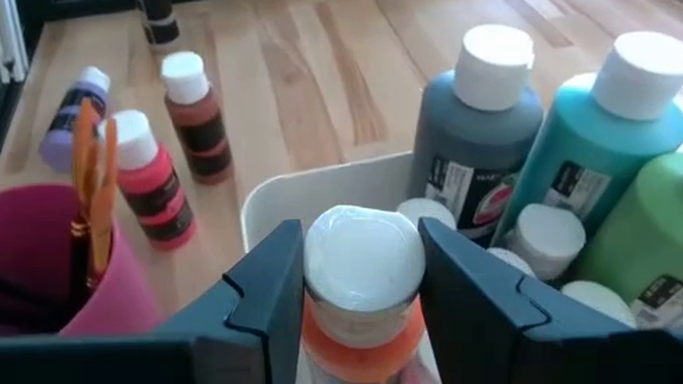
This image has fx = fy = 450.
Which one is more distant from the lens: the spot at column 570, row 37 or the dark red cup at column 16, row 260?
the spot at column 570, row 37
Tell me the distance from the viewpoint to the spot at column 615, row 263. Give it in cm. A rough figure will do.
approx. 18 cm
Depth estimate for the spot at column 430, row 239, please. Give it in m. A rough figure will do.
approx. 0.10 m
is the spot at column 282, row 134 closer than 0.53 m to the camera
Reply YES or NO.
YES
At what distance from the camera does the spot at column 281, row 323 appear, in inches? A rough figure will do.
approx. 3 in
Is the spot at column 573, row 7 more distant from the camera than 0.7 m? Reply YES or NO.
NO
